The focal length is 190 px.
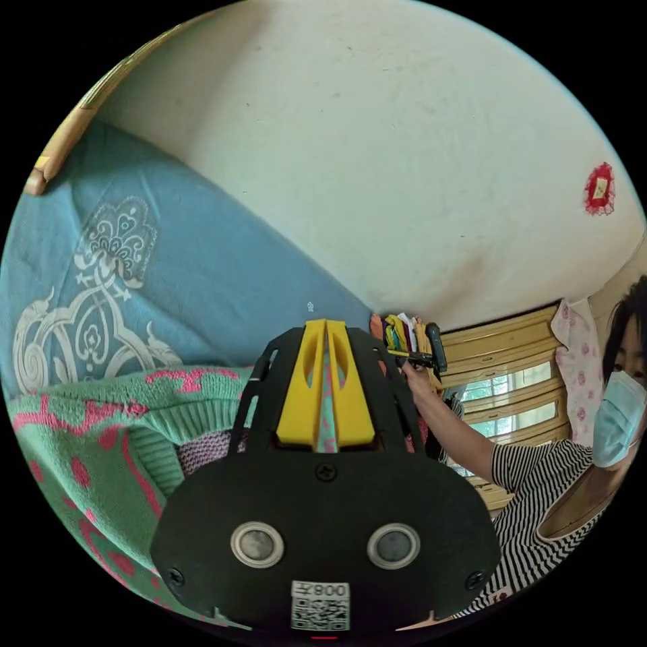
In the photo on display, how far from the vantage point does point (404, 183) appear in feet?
1.029

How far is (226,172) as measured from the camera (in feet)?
0.847

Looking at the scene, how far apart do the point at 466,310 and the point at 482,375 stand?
80.2 centimetres

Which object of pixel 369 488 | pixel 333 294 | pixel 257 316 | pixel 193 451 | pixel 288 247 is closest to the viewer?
pixel 369 488

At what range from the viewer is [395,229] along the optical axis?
0.455 metres

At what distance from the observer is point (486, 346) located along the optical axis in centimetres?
146.1

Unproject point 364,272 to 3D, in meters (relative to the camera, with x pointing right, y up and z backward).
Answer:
(0.135, 0.204, -0.655)

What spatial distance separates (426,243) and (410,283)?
259mm

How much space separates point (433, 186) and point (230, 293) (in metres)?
0.472

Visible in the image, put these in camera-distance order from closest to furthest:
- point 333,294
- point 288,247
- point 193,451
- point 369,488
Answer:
1. point 369,488
2. point 193,451
3. point 288,247
4. point 333,294

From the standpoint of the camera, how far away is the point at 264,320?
1.102 feet

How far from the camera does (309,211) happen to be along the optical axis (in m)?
0.390

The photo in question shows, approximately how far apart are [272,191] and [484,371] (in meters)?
2.084

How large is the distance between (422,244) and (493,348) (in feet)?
5.461

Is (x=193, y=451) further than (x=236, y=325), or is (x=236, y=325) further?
(x=236, y=325)

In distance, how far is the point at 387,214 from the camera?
0.406 metres

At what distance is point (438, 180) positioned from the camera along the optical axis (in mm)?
292

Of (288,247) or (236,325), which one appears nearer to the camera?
(236,325)

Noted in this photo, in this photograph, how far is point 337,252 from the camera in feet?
1.774

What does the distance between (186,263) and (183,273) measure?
18 millimetres

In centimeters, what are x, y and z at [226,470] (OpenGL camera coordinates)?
(-3.1, -4.4, -4.4)

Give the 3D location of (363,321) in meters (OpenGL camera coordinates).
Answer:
(0.164, 0.034, -0.826)

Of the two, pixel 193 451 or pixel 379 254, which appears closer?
pixel 193 451
